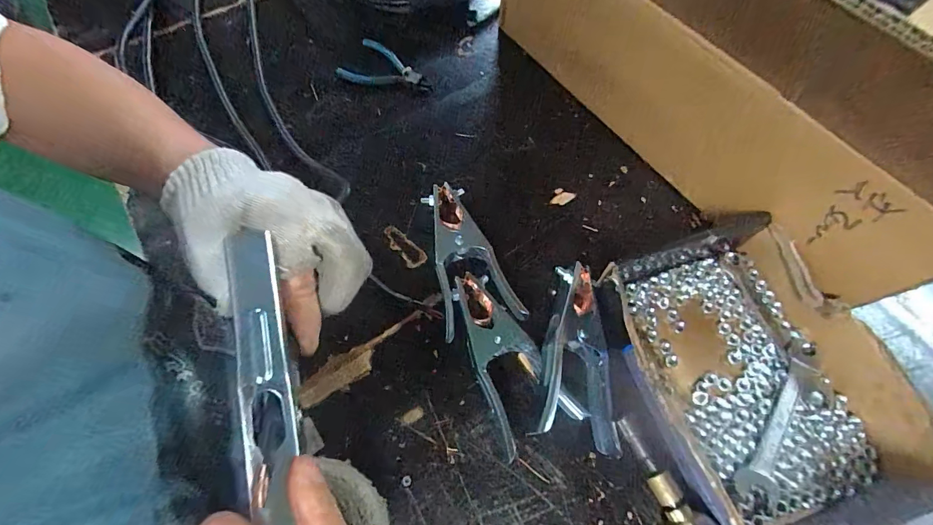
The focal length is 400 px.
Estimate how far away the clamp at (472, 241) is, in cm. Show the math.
Edges: (435, 184), (524, 320)
True size parallel to the image plane ≈ 16.6 cm
Apparent size = √((524 − 435)² + (320 − 184)²) = 163 px
Depth = focal length × true size / apparent size = 400 × 16.6 / 163 = 40.7 cm
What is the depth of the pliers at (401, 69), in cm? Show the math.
Edges: (334, 72), (428, 81)
True size parallel to the image plane ≈ 12.1 cm
Apparent size = √((428 − 334)² + (81 − 72)²) = 94 px
Depth = focal length × true size / apparent size = 400 × 12.1 / 94 = 51.5 cm
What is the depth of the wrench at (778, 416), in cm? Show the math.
Edges: (793, 343), (742, 494)
True size parallel to the image plane ≈ 13.7 cm
Apparent size = √((793 − 742)² + (494 − 343)²) = 159 px
Depth = focal length × true size / apparent size = 400 × 13.7 / 159 = 34.5 cm
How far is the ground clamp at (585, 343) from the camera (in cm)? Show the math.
Edges: (577, 261), (603, 454)
True size parallel to the image plane ≈ 17.8 cm
Apparent size = √((603 − 577)² + (454 − 261)²) = 195 px
Depth = focal length × true size / apparent size = 400 × 17.8 / 195 = 36.5 cm
